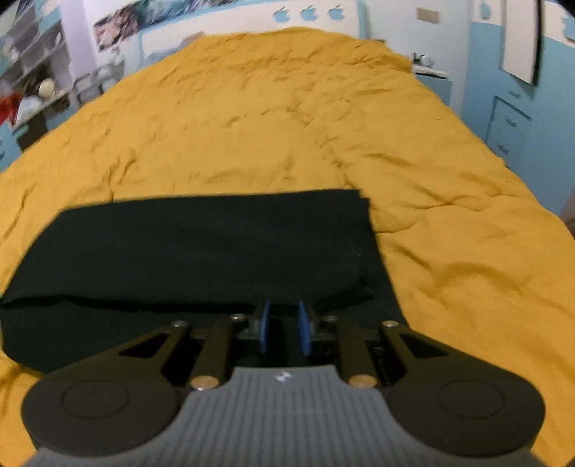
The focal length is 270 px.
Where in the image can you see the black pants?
[201,244]

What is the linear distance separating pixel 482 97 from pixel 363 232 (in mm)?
1804

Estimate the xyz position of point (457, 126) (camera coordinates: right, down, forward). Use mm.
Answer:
(343, -225, 417)

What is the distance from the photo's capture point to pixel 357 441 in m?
0.041

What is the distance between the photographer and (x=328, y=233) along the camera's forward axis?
20.7 cm

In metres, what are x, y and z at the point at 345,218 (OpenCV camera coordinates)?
(0.049, -0.017, 0.213)

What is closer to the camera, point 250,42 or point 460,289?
point 460,289

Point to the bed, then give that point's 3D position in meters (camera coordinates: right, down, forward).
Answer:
[273, 119], at (-0.020, -0.211, 0.435)

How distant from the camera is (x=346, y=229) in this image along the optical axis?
0.208 meters

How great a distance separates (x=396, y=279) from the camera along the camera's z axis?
0.601 feet

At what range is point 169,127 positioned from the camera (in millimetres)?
506

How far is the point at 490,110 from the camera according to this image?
1.146 metres

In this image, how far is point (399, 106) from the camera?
18.87 inches

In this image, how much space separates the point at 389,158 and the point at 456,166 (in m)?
0.090

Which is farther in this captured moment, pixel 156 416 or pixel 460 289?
pixel 460 289

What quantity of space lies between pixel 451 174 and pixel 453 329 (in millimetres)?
203

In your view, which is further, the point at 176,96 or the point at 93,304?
the point at 176,96

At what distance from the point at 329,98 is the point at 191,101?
1.307ft

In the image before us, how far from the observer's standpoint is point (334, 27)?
1224 mm
